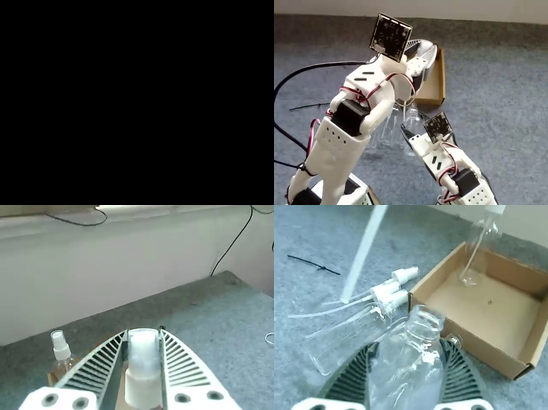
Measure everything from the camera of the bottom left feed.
need distance the capped bottle at x=60, y=348 to point x=51, y=220
(a) 20.6 cm
(b) 32.1 cm
(c) 8.5 cm
(d) 13.3 cm
(a)
Distance to point x=177, y=268 exceeds distance to point x=30, y=289 by how much?
(a) 12.6 cm
(b) 18.8 cm
(c) 8.5 cm
(b)
what depth is the capped bottle at x=60, y=348 at
(a) 13.5 cm
(b) 28.3 cm
(b)
What's the 3D distance point x=10, y=339 to point x=85, y=235?
(a) 179.7 cm
(b) 53.3 cm
(c) 97.8 cm
(d) 29.0 cm
(d)
